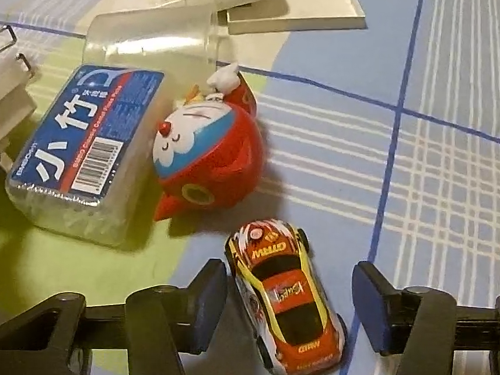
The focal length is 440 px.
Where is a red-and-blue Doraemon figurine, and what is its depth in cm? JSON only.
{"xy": [207, 153], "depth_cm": 15.7}
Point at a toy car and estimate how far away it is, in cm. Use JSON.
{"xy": [298, 337], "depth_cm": 13.9}
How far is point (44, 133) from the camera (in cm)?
17.2
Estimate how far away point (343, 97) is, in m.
0.24
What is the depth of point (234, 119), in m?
0.17
